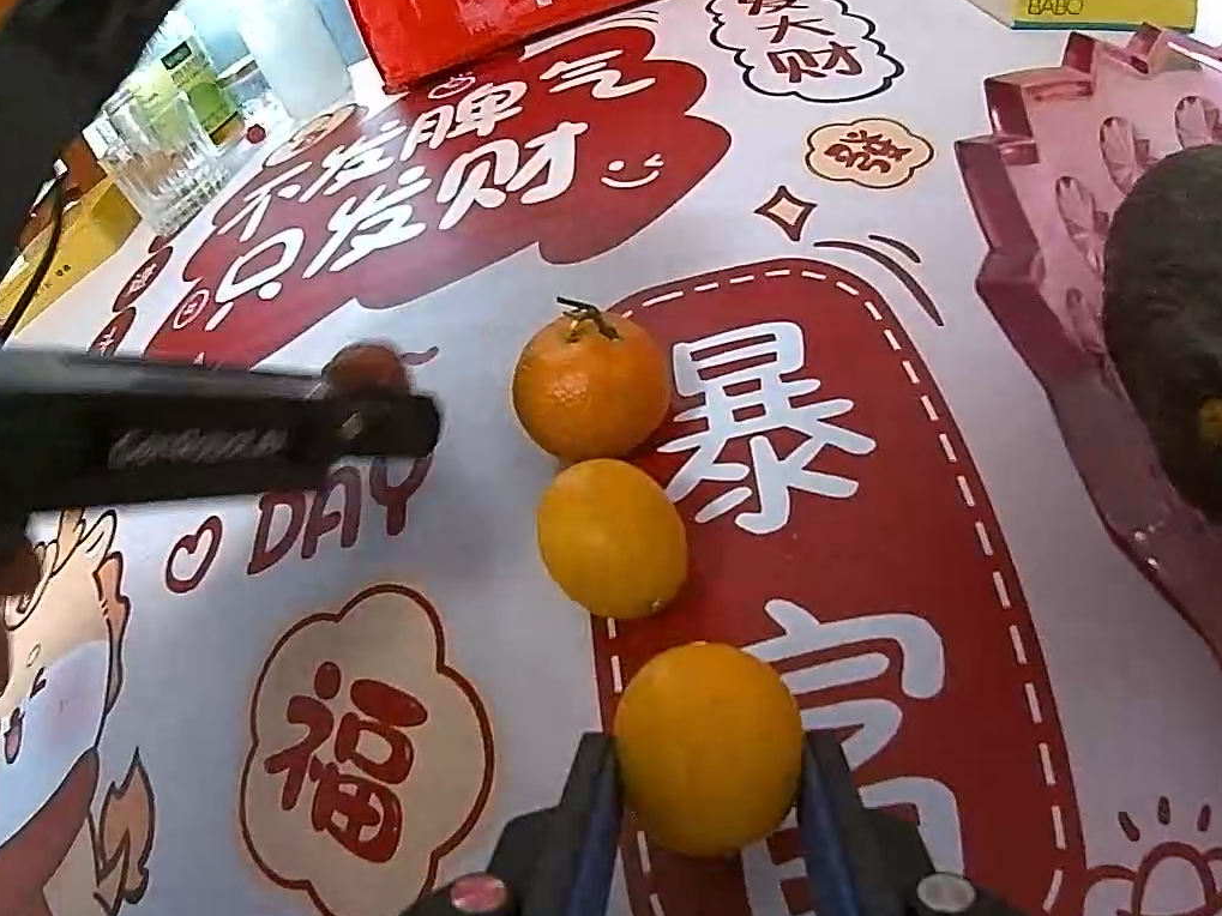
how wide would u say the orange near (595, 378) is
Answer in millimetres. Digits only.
39
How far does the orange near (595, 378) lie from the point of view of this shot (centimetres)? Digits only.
16.7
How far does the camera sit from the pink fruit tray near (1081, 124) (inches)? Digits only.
5.7
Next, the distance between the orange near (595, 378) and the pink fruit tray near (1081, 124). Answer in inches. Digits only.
5.6
